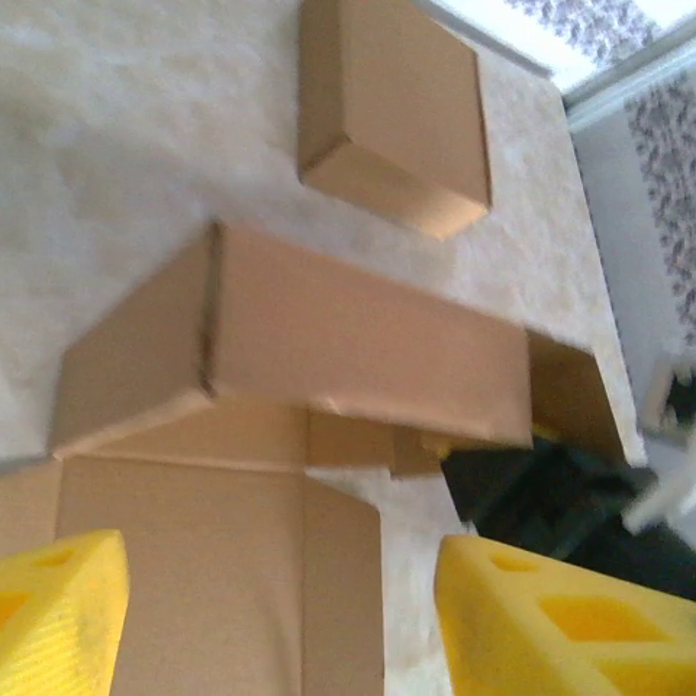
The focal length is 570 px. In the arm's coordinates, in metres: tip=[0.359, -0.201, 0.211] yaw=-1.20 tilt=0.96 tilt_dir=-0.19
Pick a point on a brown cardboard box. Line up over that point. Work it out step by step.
Brown cardboard box: pixel (392, 109)
Going straight down, the gripper lands at: (2, 542)
Offset right in the picture ≈ 0.194 m
Offset up in the picture ≈ 0.284 m
Picture right, in the arm's axes = (cos(yaw), sin(yaw)) = (cos(-1.20), sin(-1.20)) = (0.362, -0.932)
Picture up, in the arm's axes = (-sin(yaw), cos(yaw)) = (0.932, 0.362)
Move = offset right × picture right + offset up × picture up = 0.194 × (0.362, -0.932) + 0.284 × (0.932, 0.362) = (0.335, -0.078) m
Target = tip + move = (0.359, -0.201) + (0.335, -0.078) = (0.694, -0.279) m
Length of the move = √(0.335² + (-0.078)²) = 0.344 m
Lined up to begin with (within 0.02 m)? 0.344 ≥ 0.02, so no
